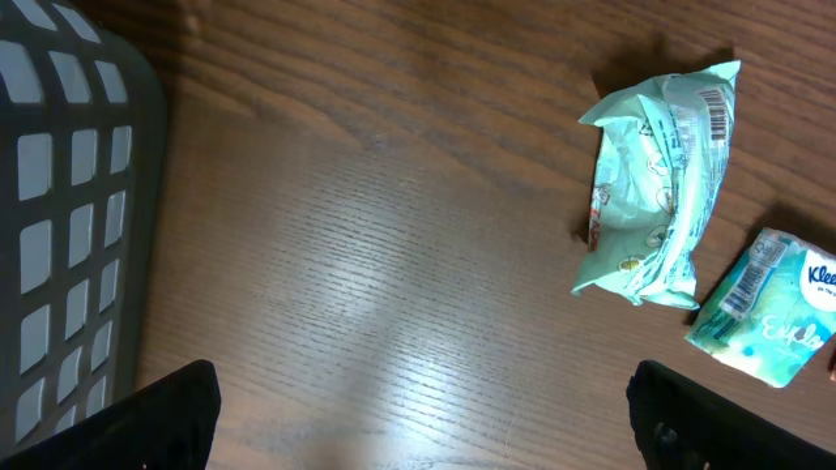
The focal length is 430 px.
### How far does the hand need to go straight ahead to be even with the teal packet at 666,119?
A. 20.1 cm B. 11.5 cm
B

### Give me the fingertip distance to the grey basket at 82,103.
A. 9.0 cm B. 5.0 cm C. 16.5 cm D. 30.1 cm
C

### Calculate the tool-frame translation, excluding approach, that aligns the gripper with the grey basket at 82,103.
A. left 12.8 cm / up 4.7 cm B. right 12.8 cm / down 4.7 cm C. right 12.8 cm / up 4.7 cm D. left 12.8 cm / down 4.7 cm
A

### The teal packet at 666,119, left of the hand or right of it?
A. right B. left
A

